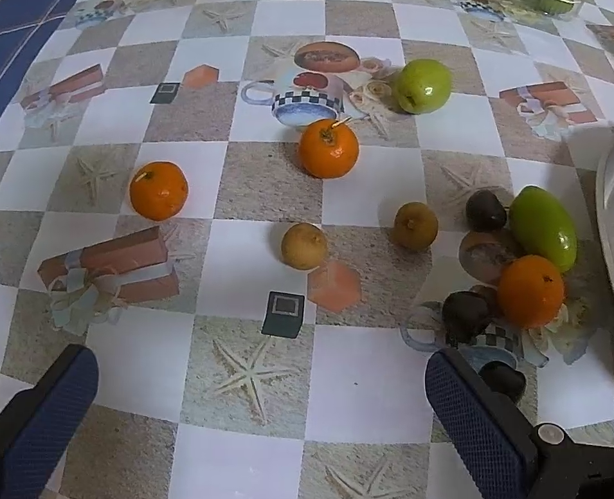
The camera sees pixel [40, 240] at a depth of 23.3 cm.
The estimated depth of pixel [151, 444] from the camera is 18.2 cm.
Of the two, pixel [84, 273] and pixel [330, 63], the one nearest the camera is pixel [84, 273].
In this image, the depth of pixel [213, 332] is roughly 20.9 cm.
Between pixel [413, 157] and pixel [515, 0], the one that comes first in depth is pixel [413, 157].
